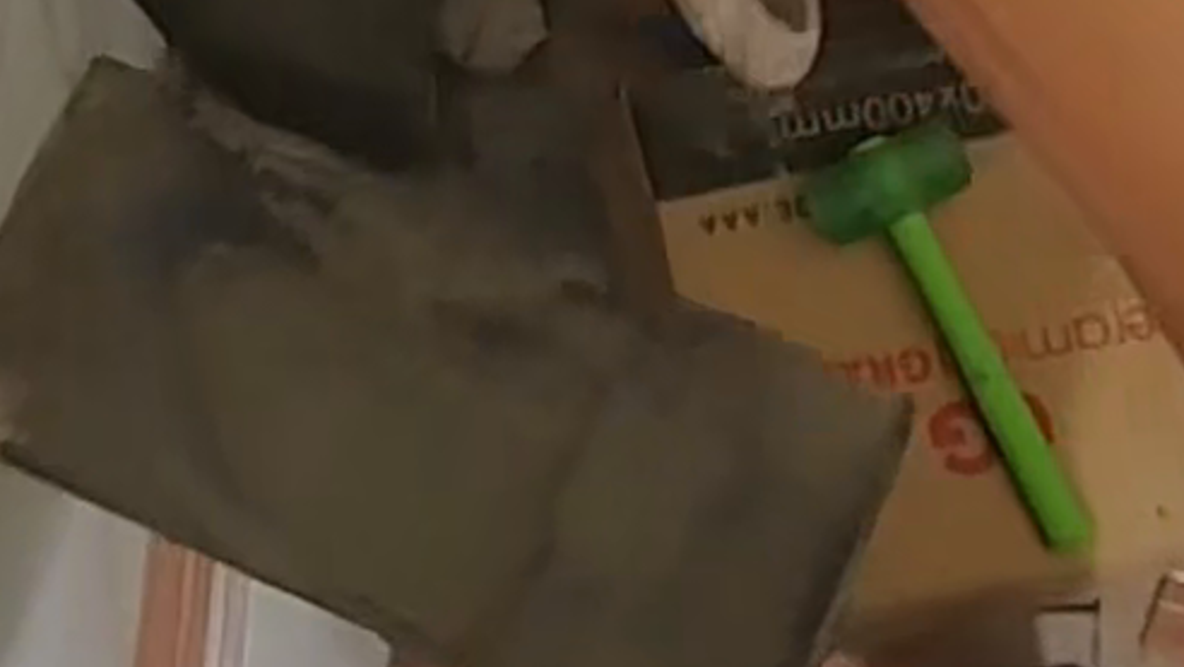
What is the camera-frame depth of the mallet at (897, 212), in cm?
120.4
